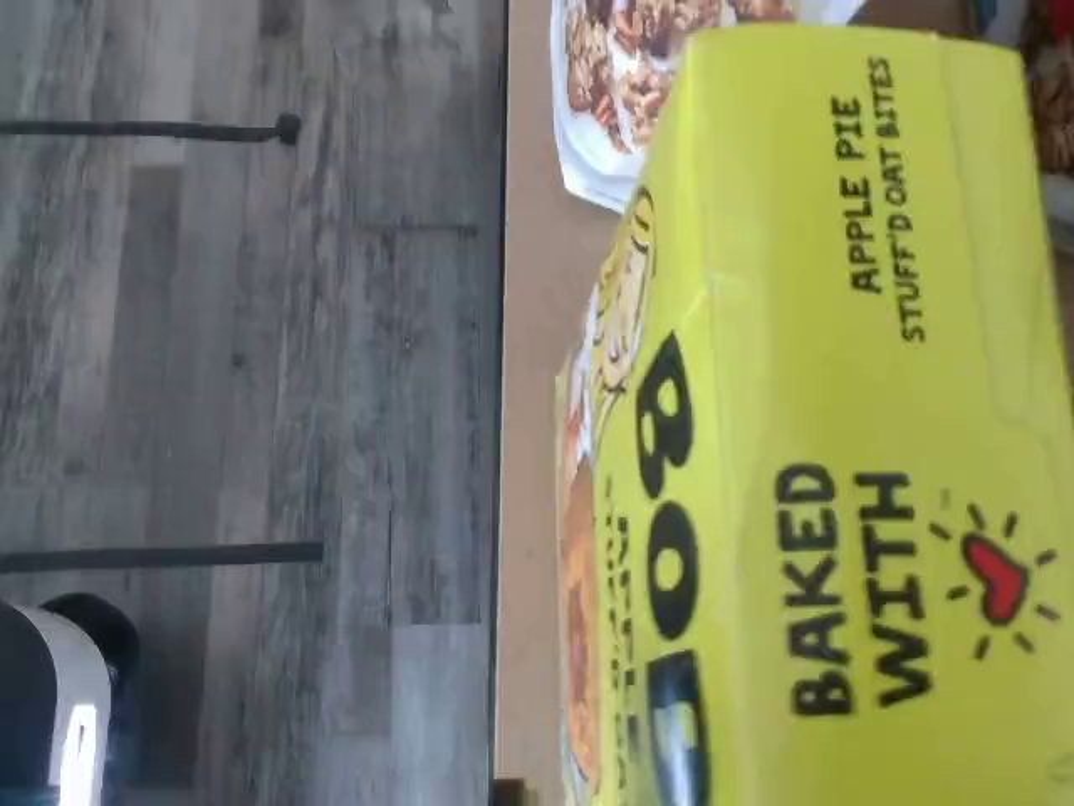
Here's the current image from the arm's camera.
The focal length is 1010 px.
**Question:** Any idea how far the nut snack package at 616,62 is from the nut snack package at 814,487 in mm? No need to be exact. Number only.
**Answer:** 160

